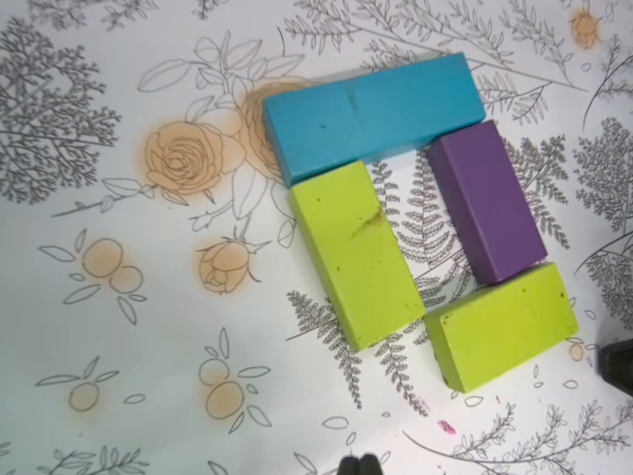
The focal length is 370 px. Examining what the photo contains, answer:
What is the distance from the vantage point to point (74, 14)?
5.72 inches

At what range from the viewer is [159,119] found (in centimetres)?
14.4

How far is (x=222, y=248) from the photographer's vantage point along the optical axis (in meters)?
0.14

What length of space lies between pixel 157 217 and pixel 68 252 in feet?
0.10

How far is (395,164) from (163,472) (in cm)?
13.7

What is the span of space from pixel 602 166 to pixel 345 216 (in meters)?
0.15

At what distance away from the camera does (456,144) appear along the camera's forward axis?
149 mm

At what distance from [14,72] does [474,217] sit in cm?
17.0

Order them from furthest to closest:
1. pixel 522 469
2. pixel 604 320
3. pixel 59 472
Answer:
pixel 604 320, pixel 522 469, pixel 59 472

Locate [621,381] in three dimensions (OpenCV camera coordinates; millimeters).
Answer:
(138, 61, 149)

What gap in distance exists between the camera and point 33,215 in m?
0.13

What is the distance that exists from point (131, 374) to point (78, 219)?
2.04 inches

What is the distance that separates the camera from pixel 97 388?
0.406 feet

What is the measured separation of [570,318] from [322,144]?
122 mm

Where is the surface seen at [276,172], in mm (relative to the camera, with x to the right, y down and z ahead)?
(-15, -23, 148)

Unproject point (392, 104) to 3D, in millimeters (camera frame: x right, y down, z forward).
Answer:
(31, -49, 147)

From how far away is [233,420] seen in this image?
128 millimetres

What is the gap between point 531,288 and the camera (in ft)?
0.47

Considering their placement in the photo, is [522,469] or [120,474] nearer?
[120,474]

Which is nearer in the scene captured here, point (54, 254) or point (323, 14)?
point (54, 254)

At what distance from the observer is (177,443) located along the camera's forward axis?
12.4cm

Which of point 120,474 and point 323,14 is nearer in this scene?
point 120,474

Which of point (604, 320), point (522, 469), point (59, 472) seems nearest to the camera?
point (59, 472)
